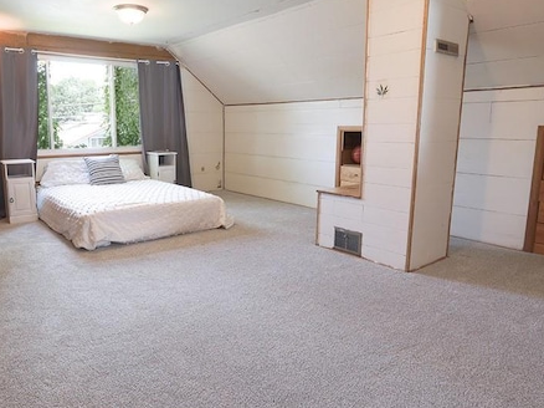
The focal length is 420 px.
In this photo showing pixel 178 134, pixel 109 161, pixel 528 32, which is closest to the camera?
pixel 528 32

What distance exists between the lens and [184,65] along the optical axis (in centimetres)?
650

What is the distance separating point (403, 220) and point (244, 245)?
147 centimetres

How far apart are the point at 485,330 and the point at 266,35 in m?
3.80

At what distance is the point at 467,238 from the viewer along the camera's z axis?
4383mm

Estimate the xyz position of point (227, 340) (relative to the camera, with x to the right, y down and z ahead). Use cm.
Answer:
(-24, 74, 228)

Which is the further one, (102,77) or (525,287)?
(102,77)

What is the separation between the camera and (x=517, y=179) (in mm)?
3980

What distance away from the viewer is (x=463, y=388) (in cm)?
192

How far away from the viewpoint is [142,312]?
2.58 metres

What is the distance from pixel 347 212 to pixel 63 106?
426 centimetres

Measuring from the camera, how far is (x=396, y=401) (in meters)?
1.83

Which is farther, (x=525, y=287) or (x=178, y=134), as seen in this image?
(x=178, y=134)

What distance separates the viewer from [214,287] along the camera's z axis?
117 inches

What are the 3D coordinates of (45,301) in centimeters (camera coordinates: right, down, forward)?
(-148, 64, 270)

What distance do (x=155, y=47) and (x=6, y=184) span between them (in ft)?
9.65

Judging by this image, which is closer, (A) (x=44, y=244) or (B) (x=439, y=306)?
(B) (x=439, y=306)

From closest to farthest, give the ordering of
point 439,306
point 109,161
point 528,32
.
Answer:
1. point 439,306
2. point 528,32
3. point 109,161

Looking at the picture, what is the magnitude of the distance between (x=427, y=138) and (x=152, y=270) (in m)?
2.37

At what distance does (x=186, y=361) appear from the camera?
207 cm

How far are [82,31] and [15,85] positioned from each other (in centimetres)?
105

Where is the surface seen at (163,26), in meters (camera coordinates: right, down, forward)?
(-1.31, -2.13, 5.03)

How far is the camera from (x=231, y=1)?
4.05m
